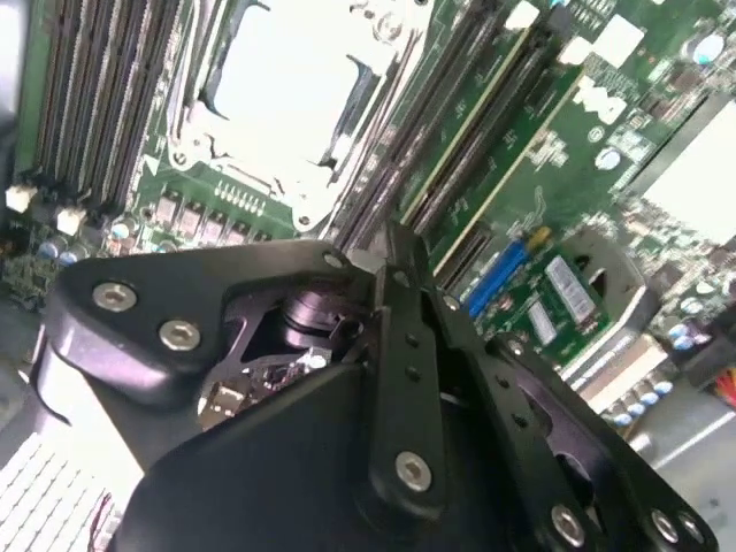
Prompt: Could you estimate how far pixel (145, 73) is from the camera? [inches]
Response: Roughly 6.5 inches.

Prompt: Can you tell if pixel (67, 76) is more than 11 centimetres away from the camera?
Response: yes

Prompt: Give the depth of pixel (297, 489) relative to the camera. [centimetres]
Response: 6.1 centimetres, roughly.

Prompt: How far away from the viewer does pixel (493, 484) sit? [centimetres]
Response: 7.5 centimetres from the camera.

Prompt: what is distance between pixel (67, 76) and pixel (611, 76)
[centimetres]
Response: ~19.9 centimetres

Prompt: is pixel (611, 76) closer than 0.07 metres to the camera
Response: no

